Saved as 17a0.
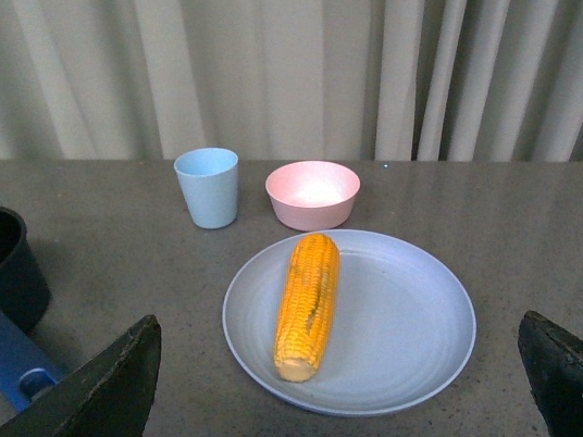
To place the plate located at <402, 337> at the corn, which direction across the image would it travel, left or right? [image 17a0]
left
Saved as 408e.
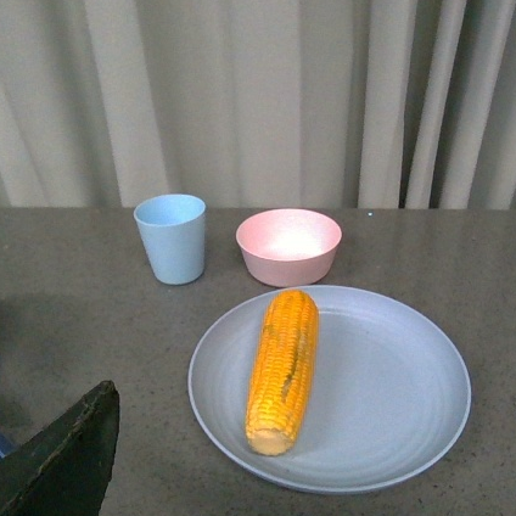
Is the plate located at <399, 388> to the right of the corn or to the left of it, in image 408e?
right
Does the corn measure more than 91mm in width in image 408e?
no
